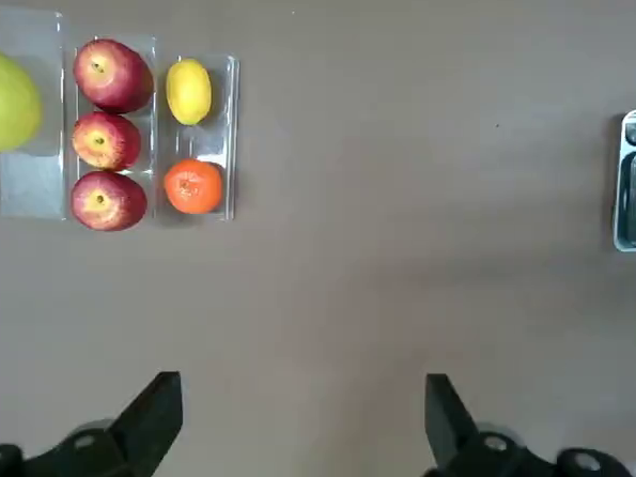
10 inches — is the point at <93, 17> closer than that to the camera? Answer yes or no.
No.
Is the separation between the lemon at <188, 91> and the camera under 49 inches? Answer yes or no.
Yes.
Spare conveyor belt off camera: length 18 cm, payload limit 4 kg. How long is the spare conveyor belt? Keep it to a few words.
18 cm
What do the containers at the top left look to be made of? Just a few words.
Clear plastic
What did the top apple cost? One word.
Unknown
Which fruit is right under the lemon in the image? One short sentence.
The orange citrus fruit is right under the lemon.
